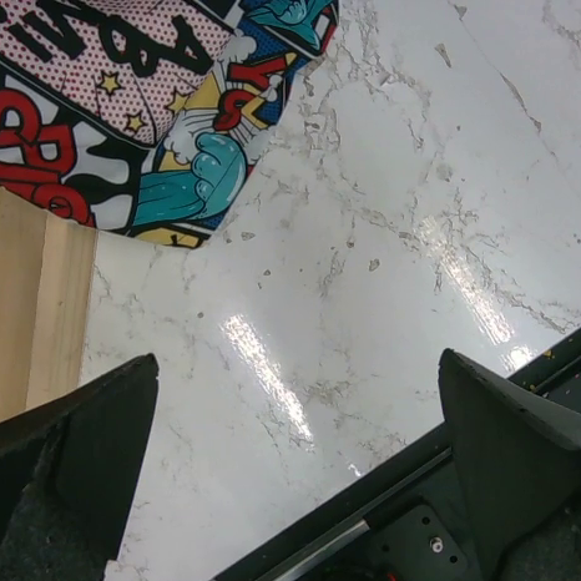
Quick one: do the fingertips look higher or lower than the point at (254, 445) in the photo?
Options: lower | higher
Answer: higher
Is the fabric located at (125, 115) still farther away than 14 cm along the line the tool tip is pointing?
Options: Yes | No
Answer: Yes
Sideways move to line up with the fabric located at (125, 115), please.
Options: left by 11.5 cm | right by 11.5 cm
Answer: left by 11.5 cm
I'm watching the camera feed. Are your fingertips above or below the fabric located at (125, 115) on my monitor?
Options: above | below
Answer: below
